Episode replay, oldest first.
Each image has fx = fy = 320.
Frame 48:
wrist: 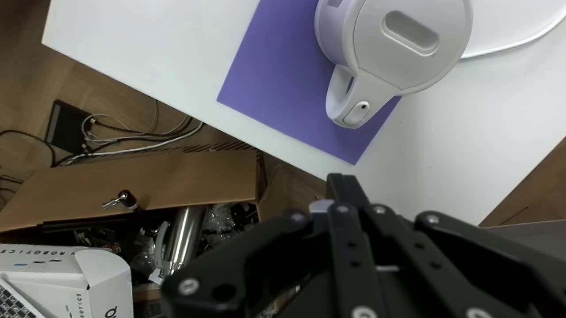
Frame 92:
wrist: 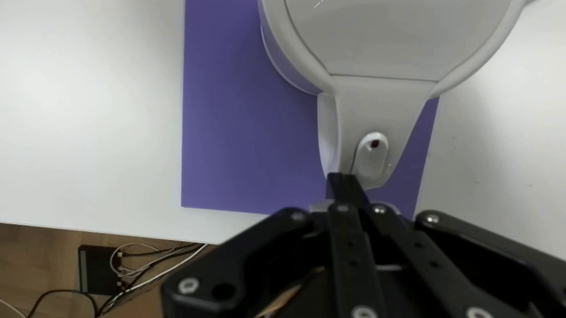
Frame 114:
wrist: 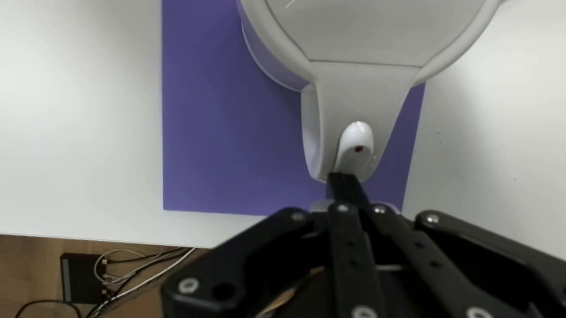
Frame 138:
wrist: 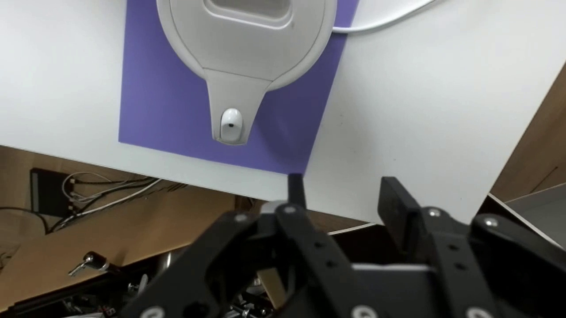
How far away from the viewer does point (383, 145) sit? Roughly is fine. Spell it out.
forty-six centimetres
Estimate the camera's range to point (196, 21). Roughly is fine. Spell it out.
twenty-two centimetres
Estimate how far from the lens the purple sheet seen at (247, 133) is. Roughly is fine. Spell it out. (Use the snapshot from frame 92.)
thirty-three centimetres
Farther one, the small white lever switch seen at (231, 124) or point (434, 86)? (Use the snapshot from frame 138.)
point (434, 86)
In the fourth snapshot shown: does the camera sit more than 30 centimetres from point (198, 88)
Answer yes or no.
yes
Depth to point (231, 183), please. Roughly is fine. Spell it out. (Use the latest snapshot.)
forty-seven centimetres
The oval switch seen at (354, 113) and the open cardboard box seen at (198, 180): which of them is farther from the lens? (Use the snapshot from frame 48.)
the open cardboard box
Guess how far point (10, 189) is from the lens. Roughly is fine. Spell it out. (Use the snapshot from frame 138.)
one hundred twenty-three centimetres
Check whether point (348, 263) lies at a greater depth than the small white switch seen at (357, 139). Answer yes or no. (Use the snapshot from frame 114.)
no
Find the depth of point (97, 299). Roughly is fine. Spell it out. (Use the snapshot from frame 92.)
one hundred twenty-two centimetres
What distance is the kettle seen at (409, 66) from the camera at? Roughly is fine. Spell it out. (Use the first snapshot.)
thirty-two centimetres
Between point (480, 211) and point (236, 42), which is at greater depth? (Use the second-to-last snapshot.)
point (480, 211)
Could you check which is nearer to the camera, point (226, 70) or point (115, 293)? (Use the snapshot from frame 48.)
point (226, 70)
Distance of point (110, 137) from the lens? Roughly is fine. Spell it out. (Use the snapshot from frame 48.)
one hundred twenty-nine centimetres
